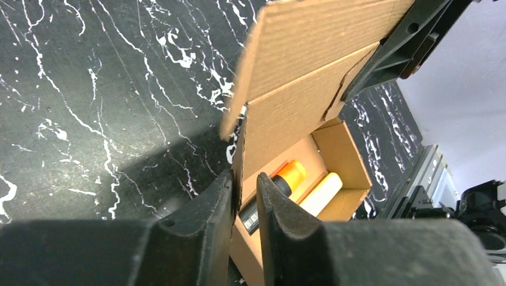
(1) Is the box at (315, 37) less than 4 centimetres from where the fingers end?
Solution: No
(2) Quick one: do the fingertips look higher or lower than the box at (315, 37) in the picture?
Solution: Lower
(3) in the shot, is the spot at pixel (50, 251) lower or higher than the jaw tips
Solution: Lower
